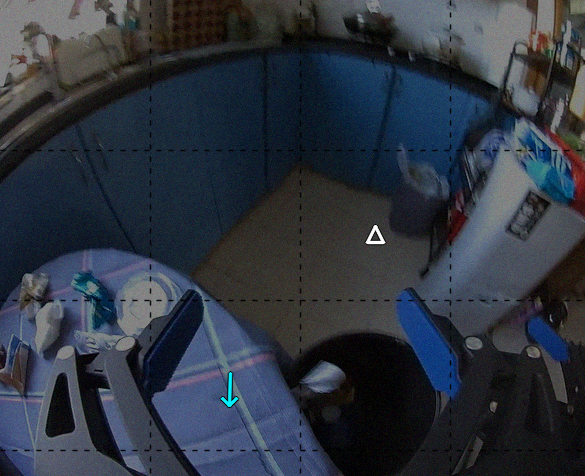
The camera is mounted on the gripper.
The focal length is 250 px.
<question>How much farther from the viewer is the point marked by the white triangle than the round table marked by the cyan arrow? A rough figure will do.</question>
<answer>The distance from the camera to the point marked by the white triangle minus the distance to the round table marked by the cyan arrow comes out to 39 inches.</answer>
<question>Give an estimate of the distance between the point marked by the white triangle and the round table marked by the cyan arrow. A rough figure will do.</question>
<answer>As the crow flies, the point marked by the white triangle to the round table marked by the cyan arrow is 44 inches.</answer>
